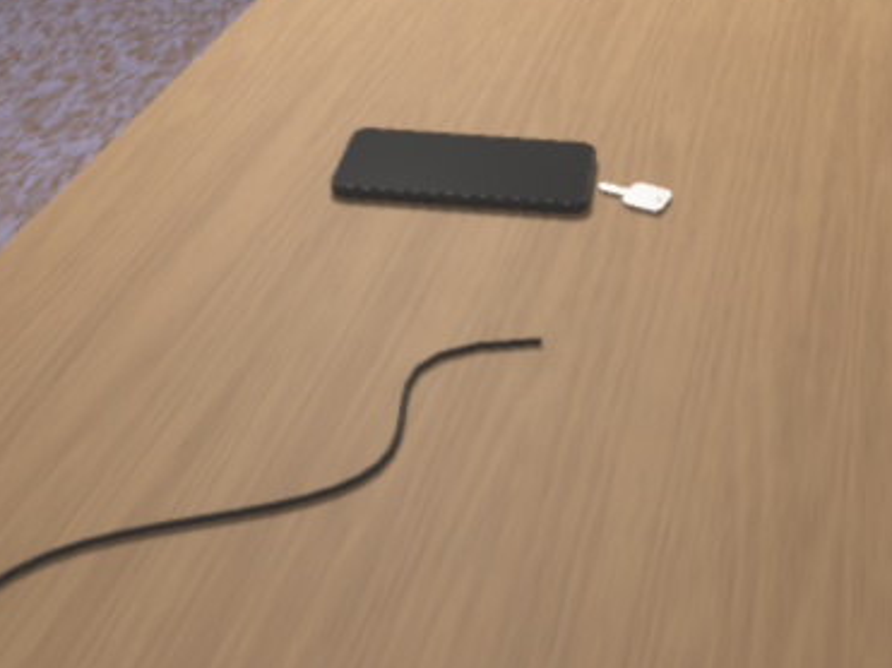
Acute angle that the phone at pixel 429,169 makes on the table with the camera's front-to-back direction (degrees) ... 79
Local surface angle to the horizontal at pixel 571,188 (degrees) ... 1
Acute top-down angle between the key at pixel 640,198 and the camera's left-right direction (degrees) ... 29
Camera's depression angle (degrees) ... 38
